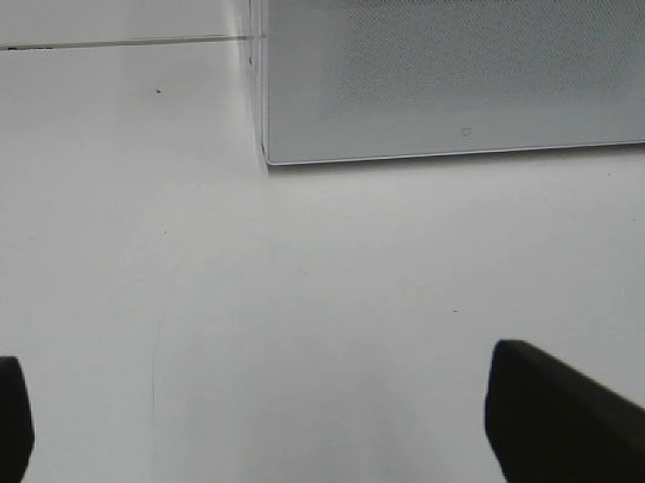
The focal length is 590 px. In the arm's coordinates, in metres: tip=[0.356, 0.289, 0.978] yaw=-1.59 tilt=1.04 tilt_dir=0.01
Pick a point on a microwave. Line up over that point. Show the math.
Microwave: pixel (359, 78)
Going straight down, the gripper lands: below the image
Error right in the image ≈ 0.077 m
Error up in the image ≈ 0.364 m
Image right, in the arm's axes = (cos(yaw), sin(yaw)) = (cos(-1.59), sin(-1.59)) = (-0.019, -1.000)
Image up, in the arm's axes = (-sin(yaw), cos(yaw)) = (1.000, -0.019)
Move = error right · image right + error up · image up = 0.077 · (-0.019, -1.000) + 0.364 · (1.000, -0.019) = (0.363, -0.084) m
Target = tip + move = (0.356, 0.289) + (0.363, -0.084) = (0.719, 0.205) m
Length of the move = √(0.363² + (-0.084)²) = 0.373 m
Lined up already (within 0.02 m)? 0.373 ≥ 0.02, so no
